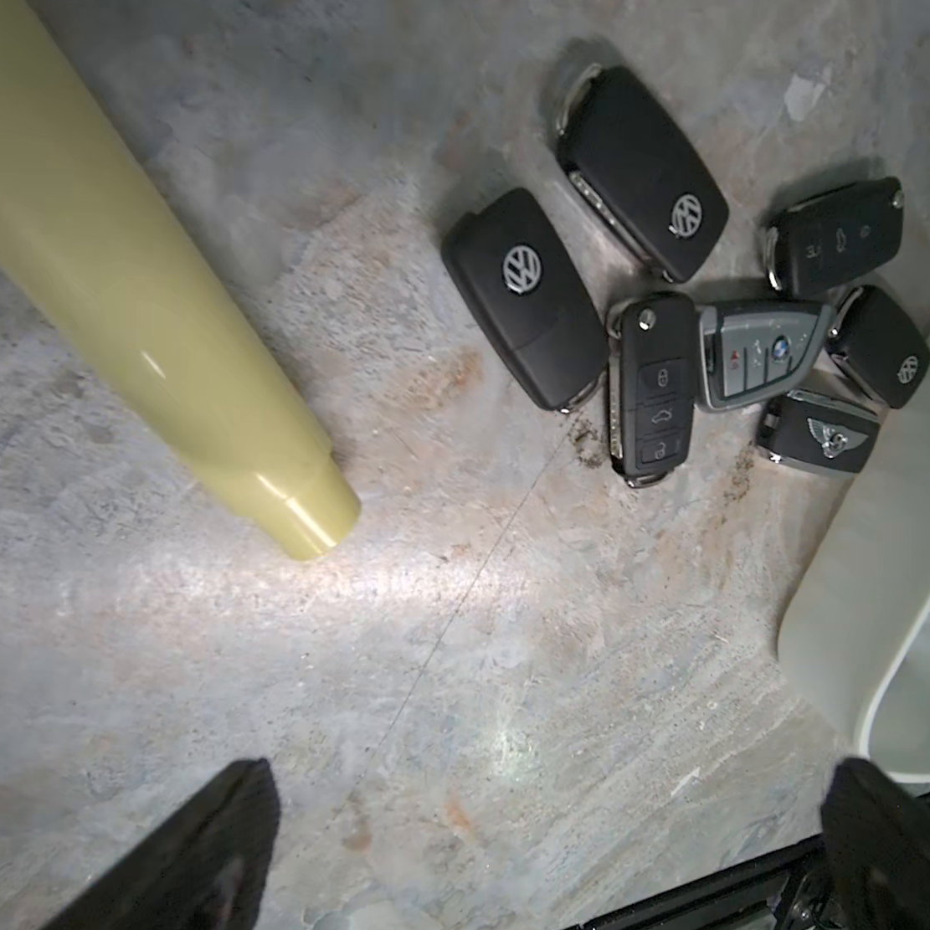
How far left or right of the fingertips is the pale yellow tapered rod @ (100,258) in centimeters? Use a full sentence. The left/right gap between the gripper fingers and the pale yellow tapered rod @ (100,258) measures 8.9 cm to the left.
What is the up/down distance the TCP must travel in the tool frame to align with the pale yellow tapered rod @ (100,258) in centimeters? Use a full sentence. In the wrist camera image, the vertical offset of the pale yellow tapered rod @ (100,258) from the gripper's pointing line is 7.2 cm up.
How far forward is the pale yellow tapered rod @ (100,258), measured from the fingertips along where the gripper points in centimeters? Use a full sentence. Only counting the approach direction, the pale yellow tapered rod @ (100,258) is forward of the fingertip plane by 5.5 cm.
